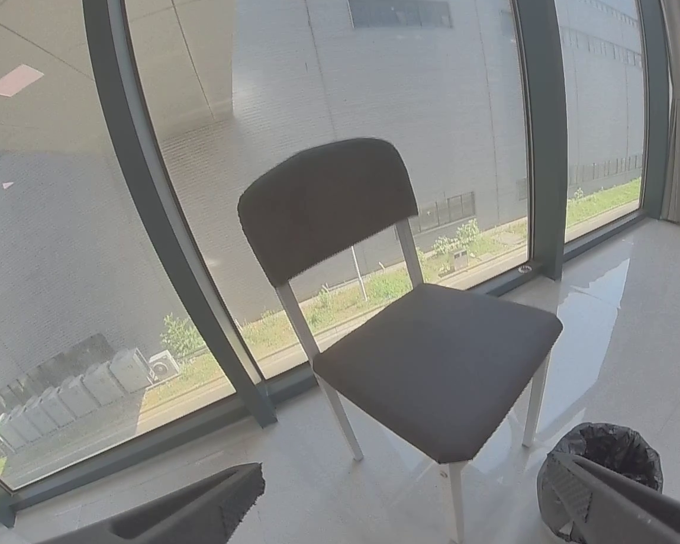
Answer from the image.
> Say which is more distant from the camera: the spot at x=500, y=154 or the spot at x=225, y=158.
spot at x=500, y=154
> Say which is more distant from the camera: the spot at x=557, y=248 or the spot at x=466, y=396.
spot at x=557, y=248
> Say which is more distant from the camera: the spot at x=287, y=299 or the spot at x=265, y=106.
spot at x=265, y=106
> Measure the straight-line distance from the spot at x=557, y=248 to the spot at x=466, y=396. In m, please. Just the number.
1.261
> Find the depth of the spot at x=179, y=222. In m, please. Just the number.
0.819
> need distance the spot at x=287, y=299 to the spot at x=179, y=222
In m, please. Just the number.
0.458
